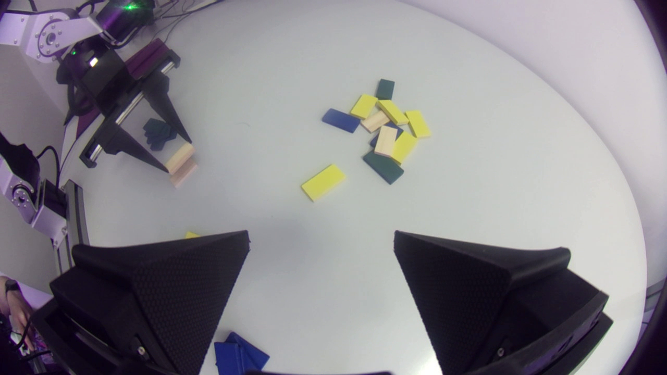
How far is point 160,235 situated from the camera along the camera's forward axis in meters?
0.222

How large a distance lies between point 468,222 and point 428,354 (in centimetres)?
13.9

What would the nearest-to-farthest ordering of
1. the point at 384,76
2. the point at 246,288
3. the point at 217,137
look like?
the point at 246,288
the point at 217,137
the point at 384,76

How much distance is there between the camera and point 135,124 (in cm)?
32.7

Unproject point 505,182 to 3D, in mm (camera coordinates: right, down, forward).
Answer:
(221, 8, 230)

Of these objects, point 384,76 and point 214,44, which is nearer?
point 384,76

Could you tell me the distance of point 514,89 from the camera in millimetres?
316

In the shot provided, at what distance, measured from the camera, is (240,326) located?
0.176 meters

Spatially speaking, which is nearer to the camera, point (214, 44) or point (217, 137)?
point (217, 137)

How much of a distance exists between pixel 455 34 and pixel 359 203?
47.2 cm

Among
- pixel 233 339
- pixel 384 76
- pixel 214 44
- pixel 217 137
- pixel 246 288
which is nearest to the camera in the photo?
pixel 233 339

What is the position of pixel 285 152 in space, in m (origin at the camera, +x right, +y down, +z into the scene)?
(-0.044, -0.026, 0.266)

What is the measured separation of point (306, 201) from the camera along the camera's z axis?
0.773 feet

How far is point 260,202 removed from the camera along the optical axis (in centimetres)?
23.8

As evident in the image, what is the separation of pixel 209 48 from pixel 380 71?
0.372m

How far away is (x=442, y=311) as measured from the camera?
0.223ft

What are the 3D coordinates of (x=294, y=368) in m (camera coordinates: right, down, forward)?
(-0.026, 0.168, 0.156)

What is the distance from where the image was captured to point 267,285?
196 mm

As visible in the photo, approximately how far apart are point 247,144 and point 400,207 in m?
0.189

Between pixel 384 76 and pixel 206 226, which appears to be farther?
pixel 384 76

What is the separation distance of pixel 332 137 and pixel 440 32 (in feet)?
1.294

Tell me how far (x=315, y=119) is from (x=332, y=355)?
0.258 metres

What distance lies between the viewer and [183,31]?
20.71 inches
